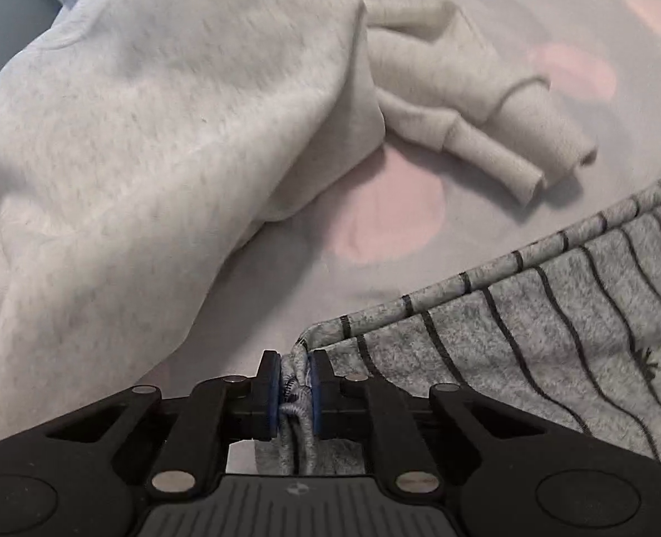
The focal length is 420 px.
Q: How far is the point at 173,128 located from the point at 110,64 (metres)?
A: 0.055
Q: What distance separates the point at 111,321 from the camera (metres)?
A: 0.140
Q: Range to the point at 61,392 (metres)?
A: 0.135
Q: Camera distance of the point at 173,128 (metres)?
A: 0.183
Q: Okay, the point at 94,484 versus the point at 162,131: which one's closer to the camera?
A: point at 94,484
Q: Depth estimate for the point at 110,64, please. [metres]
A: 0.176
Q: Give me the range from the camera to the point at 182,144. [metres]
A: 0.182
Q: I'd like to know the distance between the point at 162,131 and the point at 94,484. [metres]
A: 0.170
